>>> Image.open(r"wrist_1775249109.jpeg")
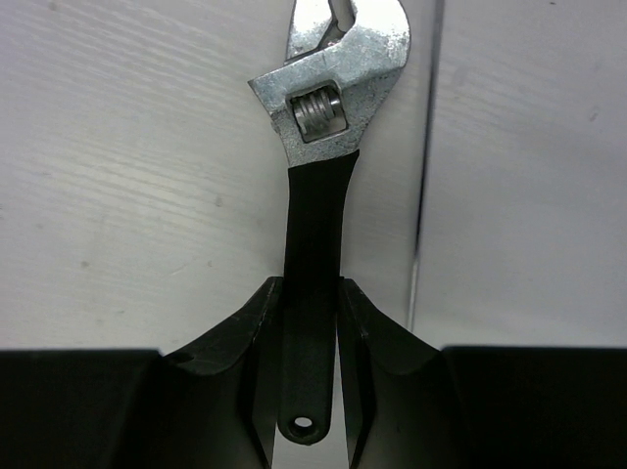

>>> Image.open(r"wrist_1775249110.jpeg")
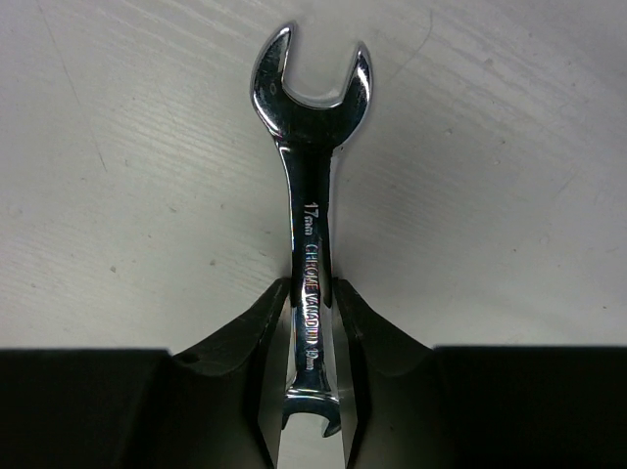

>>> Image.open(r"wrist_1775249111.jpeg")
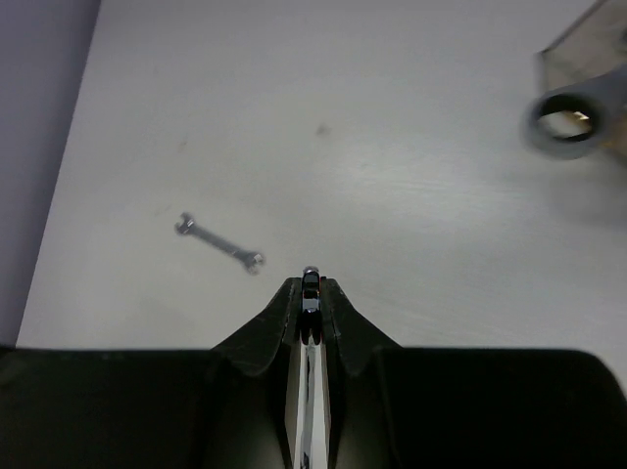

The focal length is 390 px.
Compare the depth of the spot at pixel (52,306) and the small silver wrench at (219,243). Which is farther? the spot at pixel (52,306)
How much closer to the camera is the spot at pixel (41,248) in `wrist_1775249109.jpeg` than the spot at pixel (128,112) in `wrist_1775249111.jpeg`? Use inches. 15.5 inches
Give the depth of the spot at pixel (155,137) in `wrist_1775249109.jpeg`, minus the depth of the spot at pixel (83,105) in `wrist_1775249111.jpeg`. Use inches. -18.8 inches
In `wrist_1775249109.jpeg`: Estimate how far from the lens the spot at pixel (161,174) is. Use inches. 5.4 inches
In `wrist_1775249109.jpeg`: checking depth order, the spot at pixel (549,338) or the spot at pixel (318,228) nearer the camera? the spot at pixel (318,228)
